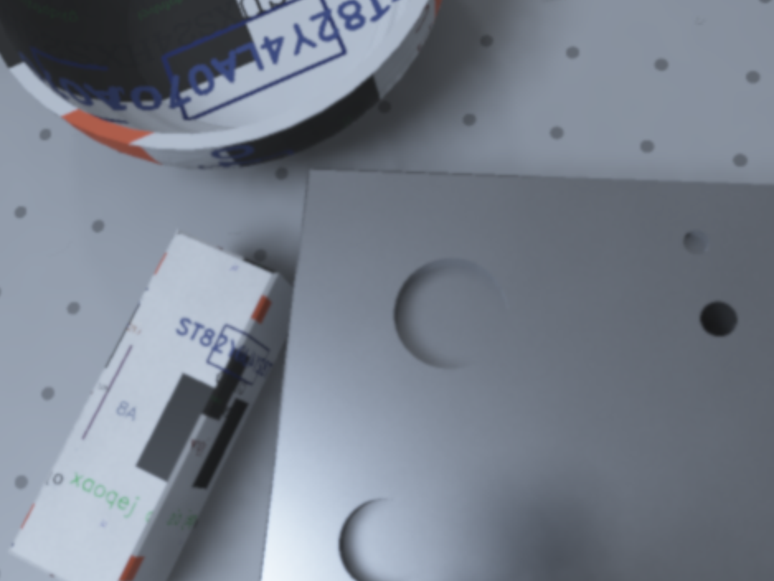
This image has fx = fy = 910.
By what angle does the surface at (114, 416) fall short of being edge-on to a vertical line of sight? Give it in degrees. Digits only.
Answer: 90
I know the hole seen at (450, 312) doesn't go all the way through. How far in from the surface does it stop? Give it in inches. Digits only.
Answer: 0.2
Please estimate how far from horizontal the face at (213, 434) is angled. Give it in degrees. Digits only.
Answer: 90
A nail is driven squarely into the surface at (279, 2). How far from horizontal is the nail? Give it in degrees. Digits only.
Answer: 90
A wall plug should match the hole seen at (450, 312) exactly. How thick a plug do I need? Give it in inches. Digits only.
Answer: 0.8
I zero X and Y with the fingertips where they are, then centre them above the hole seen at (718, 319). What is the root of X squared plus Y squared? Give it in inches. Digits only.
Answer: 2.6
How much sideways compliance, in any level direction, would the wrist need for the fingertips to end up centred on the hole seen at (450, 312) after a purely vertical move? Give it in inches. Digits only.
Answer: 1.9
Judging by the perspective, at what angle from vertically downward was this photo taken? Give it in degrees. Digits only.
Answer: 17
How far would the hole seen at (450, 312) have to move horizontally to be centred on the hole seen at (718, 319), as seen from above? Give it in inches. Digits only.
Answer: 1.8
